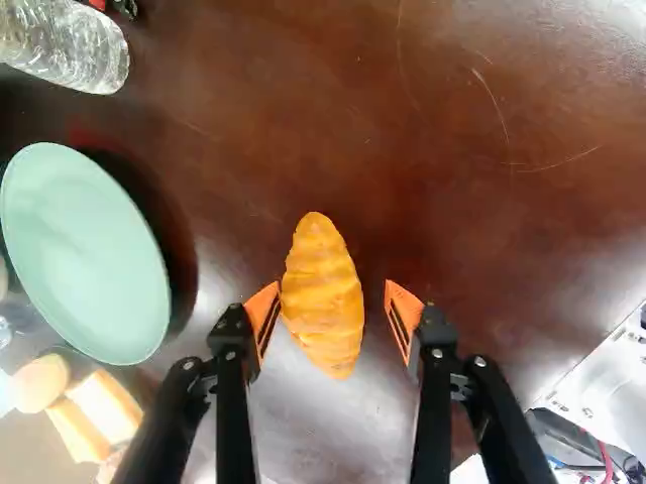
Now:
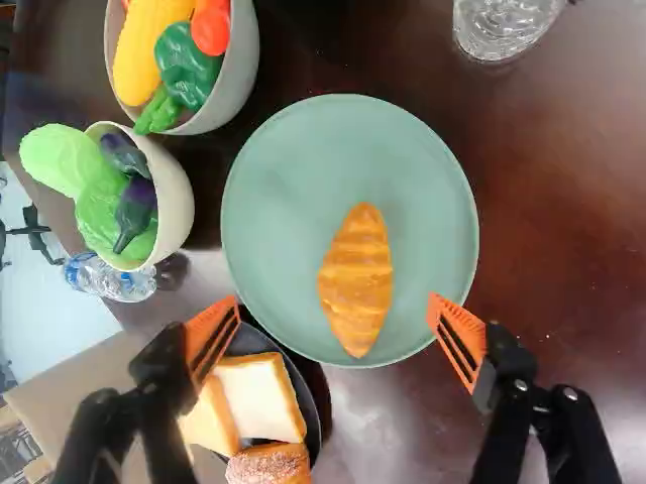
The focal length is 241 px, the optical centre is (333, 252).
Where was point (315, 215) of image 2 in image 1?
[66, 242]
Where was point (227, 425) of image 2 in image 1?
[92, 436]
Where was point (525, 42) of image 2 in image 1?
[108, 76]
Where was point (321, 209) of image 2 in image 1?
[67, 236]
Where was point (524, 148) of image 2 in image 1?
[158, 154]
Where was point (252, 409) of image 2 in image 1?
[102, 419]
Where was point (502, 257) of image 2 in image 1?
[187, 242]
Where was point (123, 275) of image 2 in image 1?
out of view
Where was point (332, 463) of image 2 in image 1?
hidden
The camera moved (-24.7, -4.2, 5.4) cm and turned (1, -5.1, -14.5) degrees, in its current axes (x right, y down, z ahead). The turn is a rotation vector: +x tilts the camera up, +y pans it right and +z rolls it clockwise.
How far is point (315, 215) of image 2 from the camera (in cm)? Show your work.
Same point in image 1: (66, 242)
Lens distortion: too large to triangulate
Estimated depth ≈ 23.4 cm
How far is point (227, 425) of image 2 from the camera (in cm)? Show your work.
Same point in image 1: (92, 436)
Lens distortion: too large to triangulate
Estimated depth ≈ 30.6 cm
